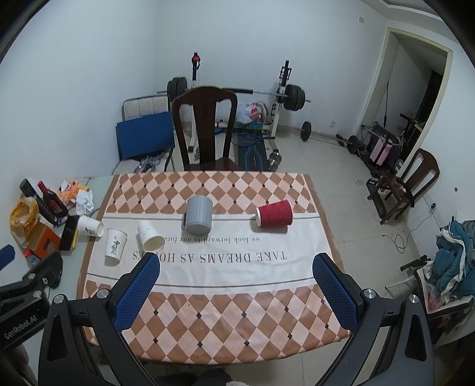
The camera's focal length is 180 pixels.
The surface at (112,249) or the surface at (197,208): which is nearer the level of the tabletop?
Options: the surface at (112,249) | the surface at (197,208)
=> the surface at (112,249)
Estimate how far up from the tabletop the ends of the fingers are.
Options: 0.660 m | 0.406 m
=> 0.406 m
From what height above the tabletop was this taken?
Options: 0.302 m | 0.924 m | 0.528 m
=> 0.528 m
